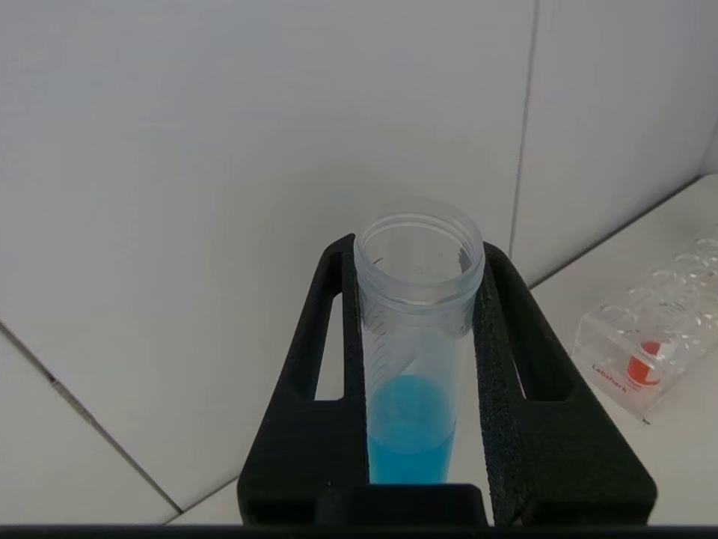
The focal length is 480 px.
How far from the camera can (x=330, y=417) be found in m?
0.08

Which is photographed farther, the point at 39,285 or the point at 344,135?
the point at 344,135

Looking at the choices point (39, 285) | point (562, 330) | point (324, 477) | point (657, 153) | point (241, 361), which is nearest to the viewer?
point (324, 477)

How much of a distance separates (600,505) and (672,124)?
63.8 cm

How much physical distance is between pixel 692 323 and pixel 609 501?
0.43 metres

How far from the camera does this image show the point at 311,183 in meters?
0.33

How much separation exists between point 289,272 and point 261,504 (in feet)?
0.96

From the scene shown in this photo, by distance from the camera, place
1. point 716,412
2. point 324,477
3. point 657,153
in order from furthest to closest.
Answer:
point 657,153
point 716,412
point 324,477

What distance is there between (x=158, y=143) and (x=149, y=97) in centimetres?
2.4

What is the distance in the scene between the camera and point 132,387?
1.077ft

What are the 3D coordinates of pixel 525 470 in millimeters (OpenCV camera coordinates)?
(23, 28, 66)

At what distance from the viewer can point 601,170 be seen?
1.713 feet

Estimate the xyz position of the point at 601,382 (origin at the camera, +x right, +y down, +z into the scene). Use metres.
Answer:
(0.232, 0.107, 0.453)

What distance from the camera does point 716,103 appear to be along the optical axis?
605mm

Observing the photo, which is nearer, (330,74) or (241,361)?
(330,74)

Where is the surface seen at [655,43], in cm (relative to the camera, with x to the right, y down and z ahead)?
(28.8, -21.9, 45.3)

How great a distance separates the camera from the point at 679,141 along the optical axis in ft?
1.95

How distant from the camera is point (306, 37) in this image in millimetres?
274

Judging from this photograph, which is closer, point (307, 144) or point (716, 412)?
point (307, 144)

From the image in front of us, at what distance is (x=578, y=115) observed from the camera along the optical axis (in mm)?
447

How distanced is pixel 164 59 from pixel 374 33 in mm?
126

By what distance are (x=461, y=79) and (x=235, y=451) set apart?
0.36 m

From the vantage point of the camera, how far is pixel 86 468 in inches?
13.46
